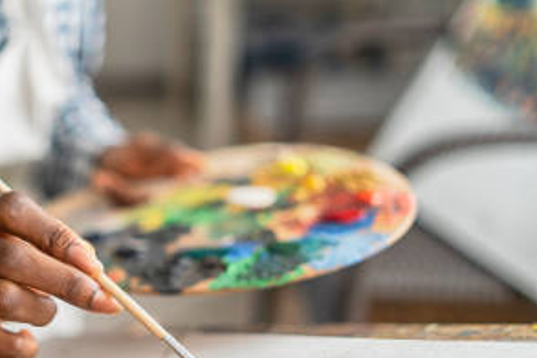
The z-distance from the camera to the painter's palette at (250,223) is 1270 mm.
